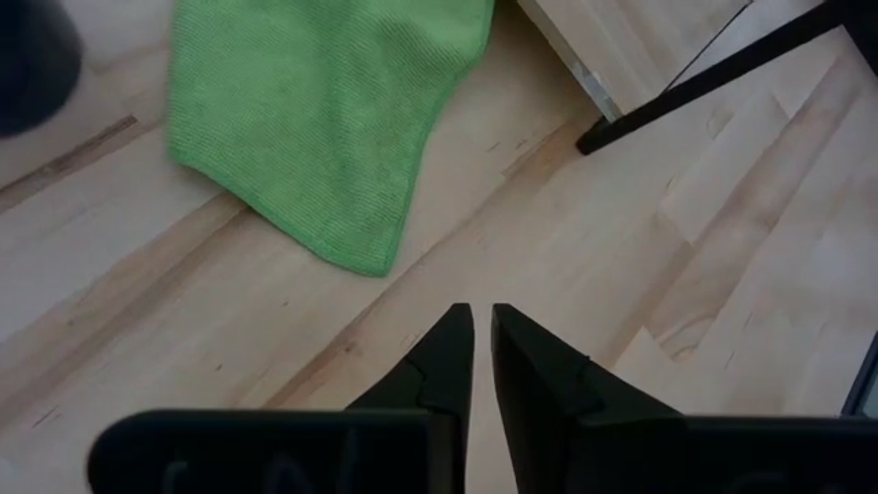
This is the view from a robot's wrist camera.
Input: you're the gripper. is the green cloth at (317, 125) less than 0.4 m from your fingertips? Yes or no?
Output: yes
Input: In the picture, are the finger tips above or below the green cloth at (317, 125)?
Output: below
